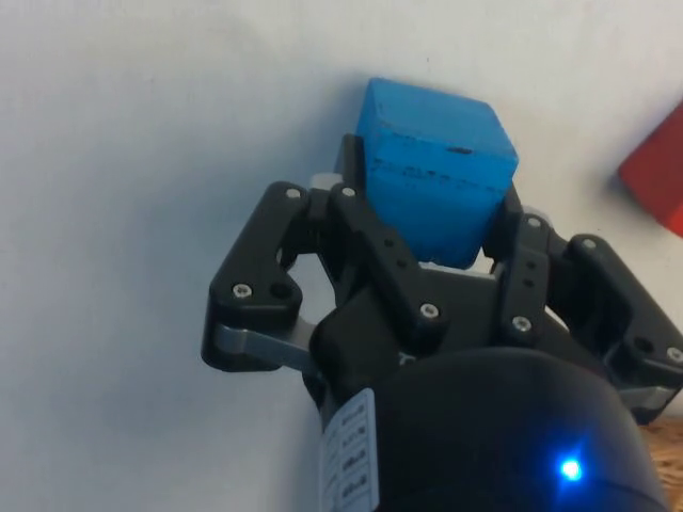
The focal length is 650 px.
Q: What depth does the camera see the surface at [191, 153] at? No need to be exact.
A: around 28 cm
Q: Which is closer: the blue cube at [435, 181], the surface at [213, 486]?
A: the blue cube at [435, 181]
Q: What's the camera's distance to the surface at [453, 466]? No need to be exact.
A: around 10 cm
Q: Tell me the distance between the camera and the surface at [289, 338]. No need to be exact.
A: around 15 cm
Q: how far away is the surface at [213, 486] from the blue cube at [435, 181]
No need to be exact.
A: around 29 cm
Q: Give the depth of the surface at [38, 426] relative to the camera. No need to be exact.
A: around 38 cm
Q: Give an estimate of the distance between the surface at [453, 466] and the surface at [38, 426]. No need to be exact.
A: around 35 cm
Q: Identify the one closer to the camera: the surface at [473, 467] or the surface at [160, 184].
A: the surface at [473, 467]
